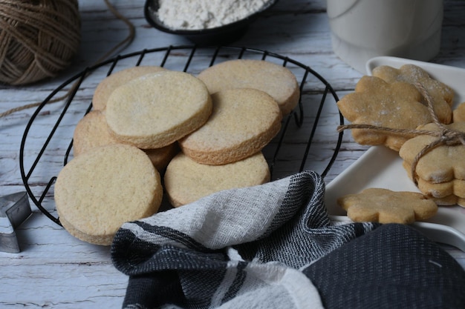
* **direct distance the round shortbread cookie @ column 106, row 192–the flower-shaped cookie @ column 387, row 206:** 17.4 cm
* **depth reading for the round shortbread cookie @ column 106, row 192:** 58.4 cm
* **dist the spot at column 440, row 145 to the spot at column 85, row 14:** 40.0 cm
